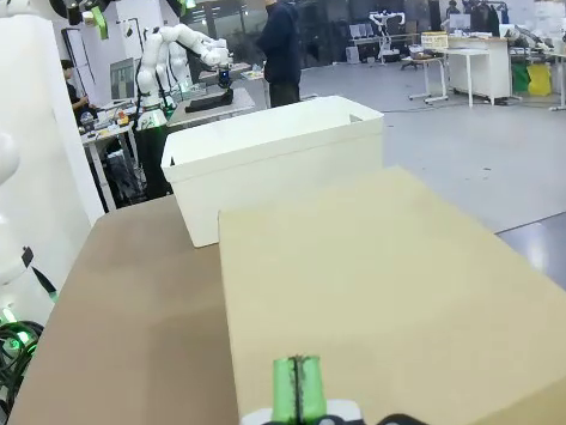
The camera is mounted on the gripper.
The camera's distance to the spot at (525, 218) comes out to 242.2 cm.
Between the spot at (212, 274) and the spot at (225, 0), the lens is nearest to the spot at (212, 274).
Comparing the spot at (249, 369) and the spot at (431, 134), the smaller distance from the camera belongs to the spot at (249, 369).
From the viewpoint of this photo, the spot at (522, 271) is 27.7 cm away.
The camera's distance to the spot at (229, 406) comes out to 37.4 cm.
